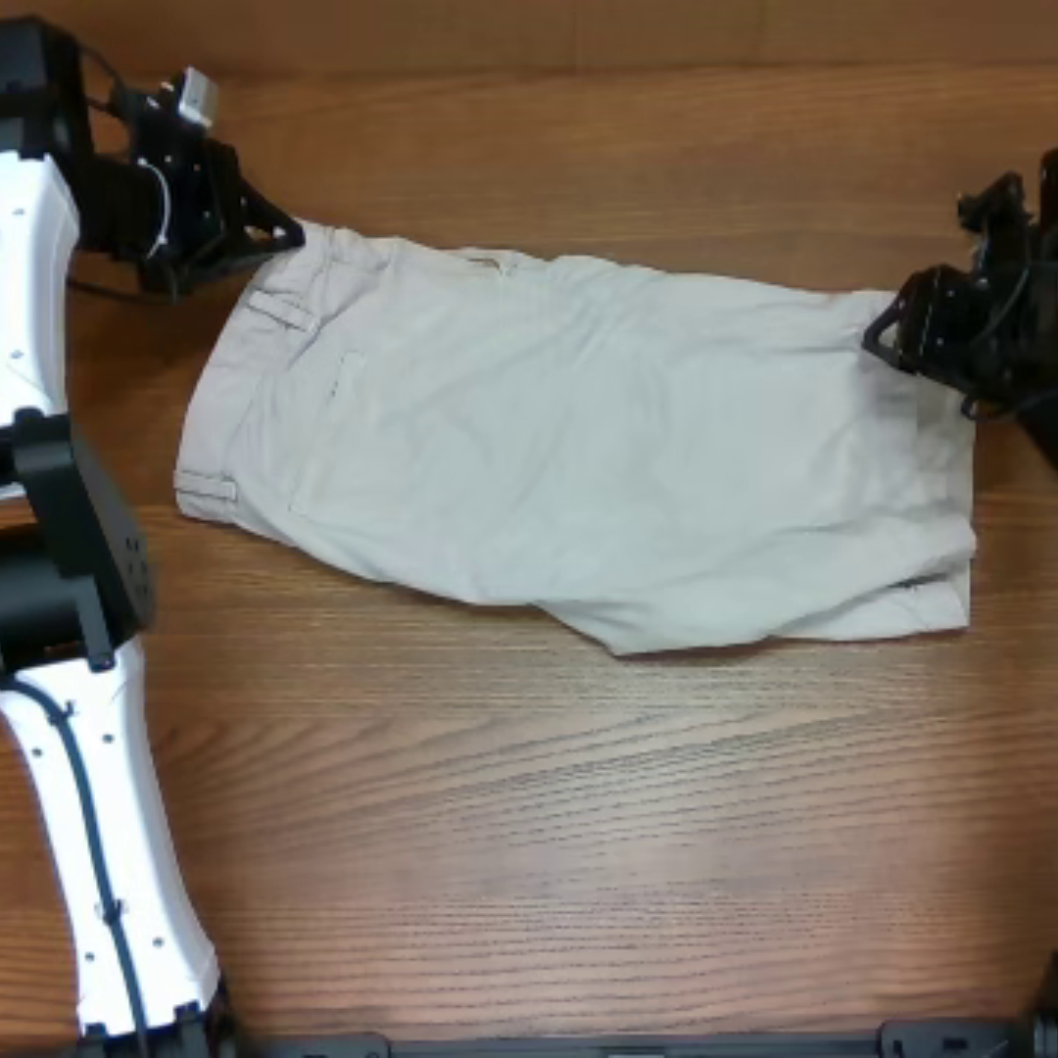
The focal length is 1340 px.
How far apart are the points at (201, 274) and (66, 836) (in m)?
0.389
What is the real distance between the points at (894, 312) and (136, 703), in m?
0.552
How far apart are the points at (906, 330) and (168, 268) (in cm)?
48.4
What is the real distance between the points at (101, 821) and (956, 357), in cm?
58.0
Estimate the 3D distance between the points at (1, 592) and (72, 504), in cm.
6.4
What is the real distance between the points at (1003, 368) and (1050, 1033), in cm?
39.3
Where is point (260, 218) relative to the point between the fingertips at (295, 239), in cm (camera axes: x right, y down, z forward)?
-1.9, -0.9, -2.3
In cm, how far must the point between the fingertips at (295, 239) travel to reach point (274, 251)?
3.5
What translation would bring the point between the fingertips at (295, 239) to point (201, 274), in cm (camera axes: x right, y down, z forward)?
-4.9, 3.6, -6.2
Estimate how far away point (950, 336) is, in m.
0.863
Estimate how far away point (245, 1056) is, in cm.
70.5
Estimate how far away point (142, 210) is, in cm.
82.3
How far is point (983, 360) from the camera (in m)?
0.851
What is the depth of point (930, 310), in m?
0.855
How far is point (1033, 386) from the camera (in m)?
0.893
